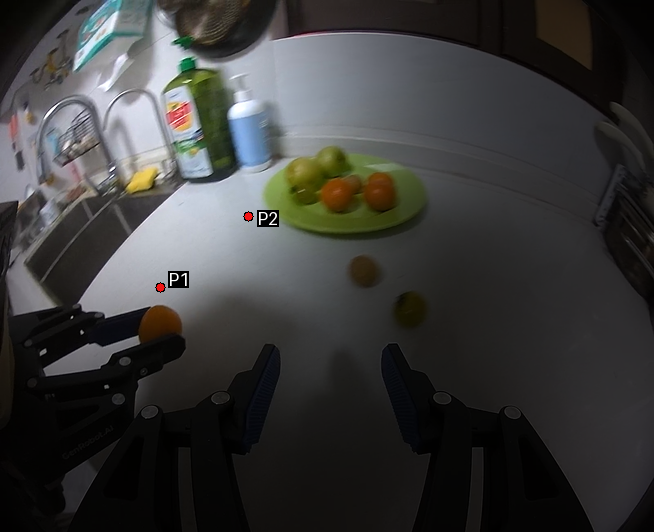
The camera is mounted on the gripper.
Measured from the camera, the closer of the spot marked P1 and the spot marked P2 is the spot marked P1.
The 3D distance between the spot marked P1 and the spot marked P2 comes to 15.0 cm.
